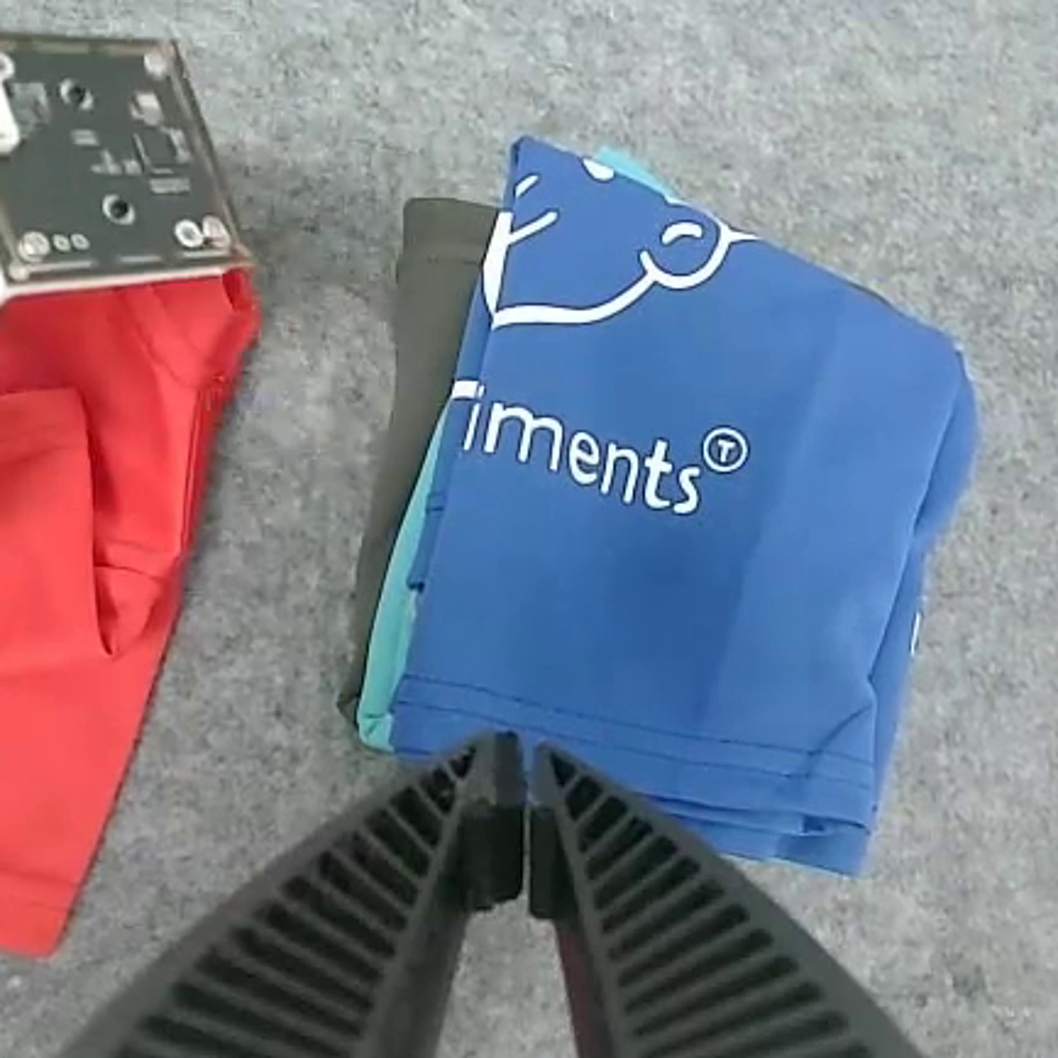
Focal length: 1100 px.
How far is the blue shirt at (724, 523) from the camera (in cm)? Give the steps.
Actual span ~ 14.0 cm
Endpoints: (432, 437), (922, 581)
Apparent span = sqrt((922 - 432)**2 + (581 - 437)**2) = 511 px
Depth = focal length * actual span / apparent span = 1100 * 14.0 / 511 = 30.1 cm
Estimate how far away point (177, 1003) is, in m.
0.085
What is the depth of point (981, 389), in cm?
41.1
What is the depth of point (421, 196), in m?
0.342
